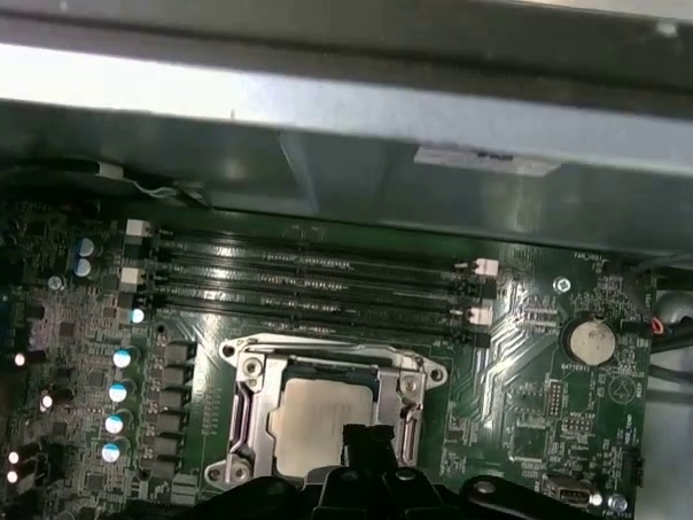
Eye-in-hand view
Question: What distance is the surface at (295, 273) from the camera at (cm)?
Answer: 20.3 cm or so.

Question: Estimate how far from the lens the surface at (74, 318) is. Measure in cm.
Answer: It's about 20.2 cm away.

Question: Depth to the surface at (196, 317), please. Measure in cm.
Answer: It's roughly 20.3 cm from the lens.

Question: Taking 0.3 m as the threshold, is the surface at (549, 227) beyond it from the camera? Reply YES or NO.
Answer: NO

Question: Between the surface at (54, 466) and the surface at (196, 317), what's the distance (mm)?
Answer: Roughly 93 mm in a straight line.

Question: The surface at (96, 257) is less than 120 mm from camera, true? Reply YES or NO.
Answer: NO

